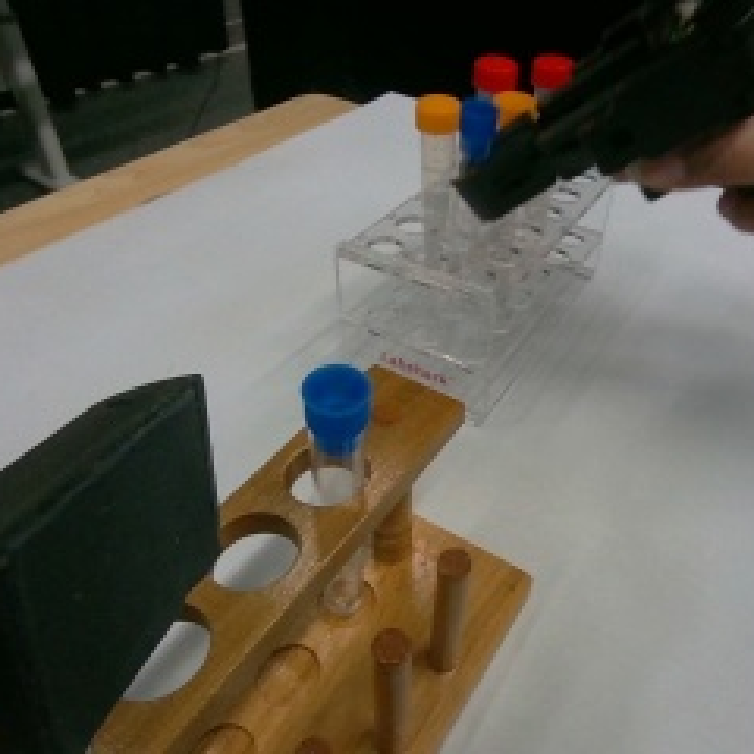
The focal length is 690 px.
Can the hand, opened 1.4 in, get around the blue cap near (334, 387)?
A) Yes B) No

A) Yes

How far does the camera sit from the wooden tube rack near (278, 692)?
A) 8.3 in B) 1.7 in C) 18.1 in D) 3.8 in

A) 8.3 in

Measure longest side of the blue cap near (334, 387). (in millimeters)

21 mm

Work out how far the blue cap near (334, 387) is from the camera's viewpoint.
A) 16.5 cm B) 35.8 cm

A) 16.5 cm

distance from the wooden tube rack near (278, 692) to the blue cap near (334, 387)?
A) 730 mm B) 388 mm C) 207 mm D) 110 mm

D) 110 mm

